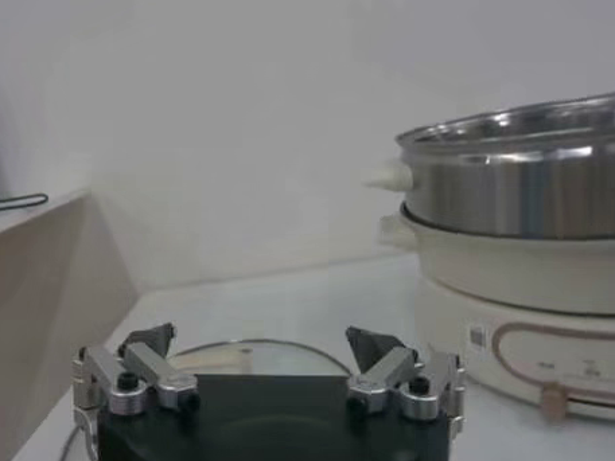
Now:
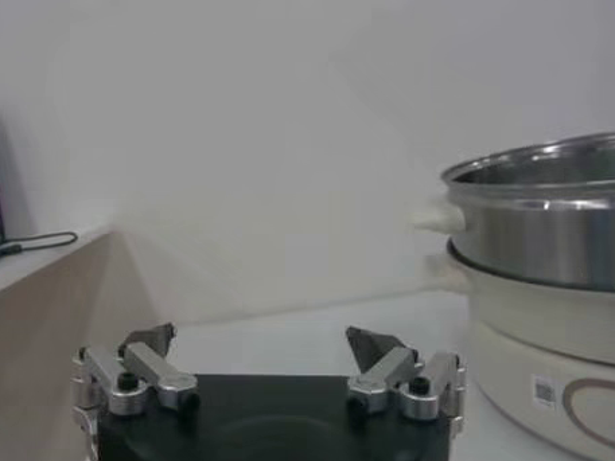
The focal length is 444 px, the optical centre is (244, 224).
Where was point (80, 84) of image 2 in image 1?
[52, 47]
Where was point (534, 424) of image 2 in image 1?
[469, 367]
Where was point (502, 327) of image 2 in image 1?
[444, 279]
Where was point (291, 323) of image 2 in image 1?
[259, 285]
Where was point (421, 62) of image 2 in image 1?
[390, 31]
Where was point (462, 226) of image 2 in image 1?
[410, 183]
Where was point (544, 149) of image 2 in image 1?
[498, 116]
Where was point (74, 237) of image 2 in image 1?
[45, 198]
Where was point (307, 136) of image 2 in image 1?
[278, 103]
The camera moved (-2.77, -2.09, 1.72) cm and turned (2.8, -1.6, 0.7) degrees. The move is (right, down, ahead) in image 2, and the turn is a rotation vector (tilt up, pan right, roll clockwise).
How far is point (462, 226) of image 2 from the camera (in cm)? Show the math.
In image 1: (410, 183)
Lens distortion: small
Without the rotation = (410, 183) rotated by (-2.8, 1.6, -0.7) degrees = (423, 202)
Parallax in x = 423 - 462 = -39 px
Pixels from centre = 423 - 244 = 179 px
Depth = (focal length × move right - pixels from centre × move ahead) / parallax = (444 × (-2.77) - 179 × 1.72) / (-39) = (-1229.88 - 307.88) / (-39) = -1537.76 / (-39) = 39.4 cm
